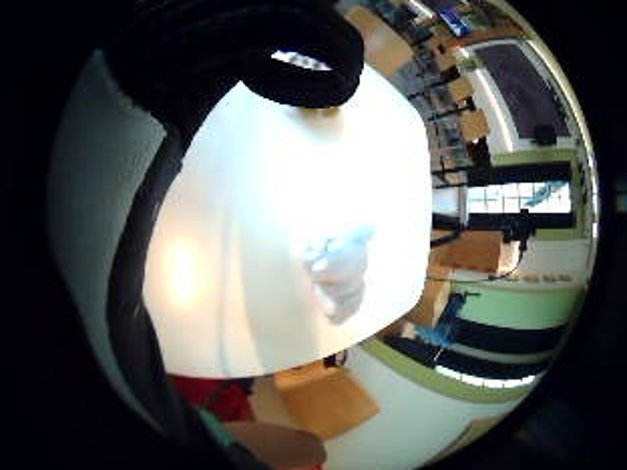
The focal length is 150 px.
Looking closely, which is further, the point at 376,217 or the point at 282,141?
the point at 376,217

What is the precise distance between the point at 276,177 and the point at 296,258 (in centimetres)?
11.3

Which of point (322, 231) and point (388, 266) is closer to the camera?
point (322, 231)

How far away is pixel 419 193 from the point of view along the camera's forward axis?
0.370 meters

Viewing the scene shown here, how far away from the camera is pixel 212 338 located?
166 mm

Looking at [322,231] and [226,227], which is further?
[322,231]

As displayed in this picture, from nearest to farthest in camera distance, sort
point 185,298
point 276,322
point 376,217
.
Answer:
point 185,298 < point 276,322 < point 376,217

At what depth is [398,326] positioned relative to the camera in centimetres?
149.5

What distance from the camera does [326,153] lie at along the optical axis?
0.708 feet

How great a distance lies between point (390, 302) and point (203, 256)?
16.32 inches

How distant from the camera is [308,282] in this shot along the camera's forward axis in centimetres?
22.5

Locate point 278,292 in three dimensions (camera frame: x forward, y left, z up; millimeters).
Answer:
(206, 50, -82)

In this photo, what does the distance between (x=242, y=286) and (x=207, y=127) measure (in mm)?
210

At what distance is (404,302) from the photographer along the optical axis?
39.6cm

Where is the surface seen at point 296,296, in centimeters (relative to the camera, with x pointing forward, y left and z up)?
(21.9, 2.6, -9.2)

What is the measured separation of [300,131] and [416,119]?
0.470 m

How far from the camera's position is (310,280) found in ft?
0.745

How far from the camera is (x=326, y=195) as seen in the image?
0.224m

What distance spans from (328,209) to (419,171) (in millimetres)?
350

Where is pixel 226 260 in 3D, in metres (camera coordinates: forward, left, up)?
(0.171, 0.108, -0.032)

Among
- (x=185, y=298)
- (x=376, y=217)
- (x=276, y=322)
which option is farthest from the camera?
(x=376, y=217)

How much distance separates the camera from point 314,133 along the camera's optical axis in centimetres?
20.3

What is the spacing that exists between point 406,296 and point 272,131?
0.524 metres
